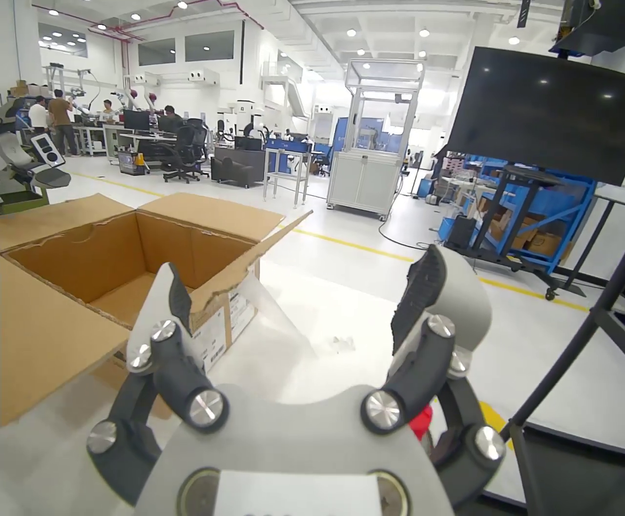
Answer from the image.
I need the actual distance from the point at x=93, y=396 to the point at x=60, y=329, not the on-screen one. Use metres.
roughly 0.17 meters

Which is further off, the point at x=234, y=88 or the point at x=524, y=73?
the point at x=234, y=88

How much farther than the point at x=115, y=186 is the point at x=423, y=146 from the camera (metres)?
roughly 2.67 meters

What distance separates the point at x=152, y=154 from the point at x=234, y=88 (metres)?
roughly 3.46 meters

